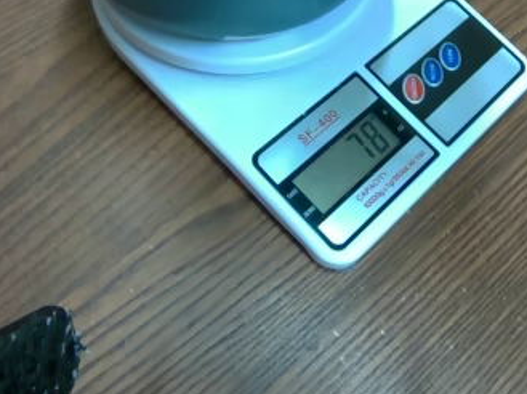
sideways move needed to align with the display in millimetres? 16 right
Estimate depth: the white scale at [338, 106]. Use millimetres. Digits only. 239
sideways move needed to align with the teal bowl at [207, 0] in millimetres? 43 left
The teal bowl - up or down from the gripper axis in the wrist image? up
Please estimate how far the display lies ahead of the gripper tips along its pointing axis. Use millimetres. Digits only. 143
